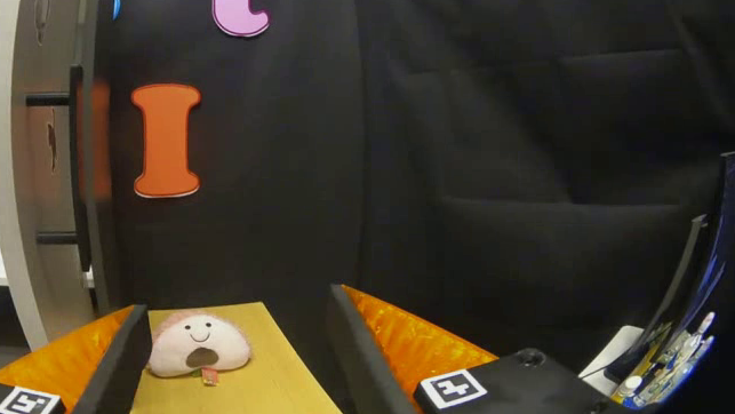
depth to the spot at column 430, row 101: 97.4 centimetres.
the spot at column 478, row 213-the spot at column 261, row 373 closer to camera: The spot at column 261, row 373.
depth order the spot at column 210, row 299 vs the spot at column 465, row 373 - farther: The spot at column 210, row 299.
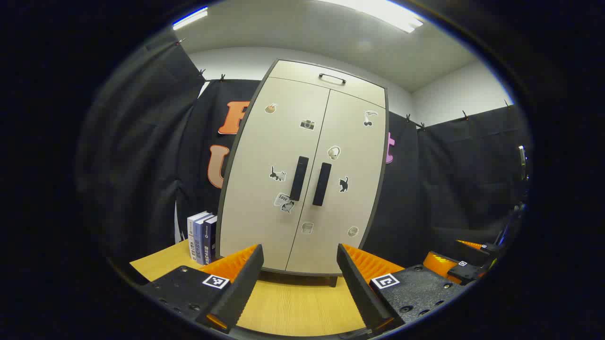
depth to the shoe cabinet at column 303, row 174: 43.5 centimetres.
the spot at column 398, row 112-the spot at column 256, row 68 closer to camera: The spot at column 256, row 68.
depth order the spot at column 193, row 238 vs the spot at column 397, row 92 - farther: The spot at column 397, row 92.
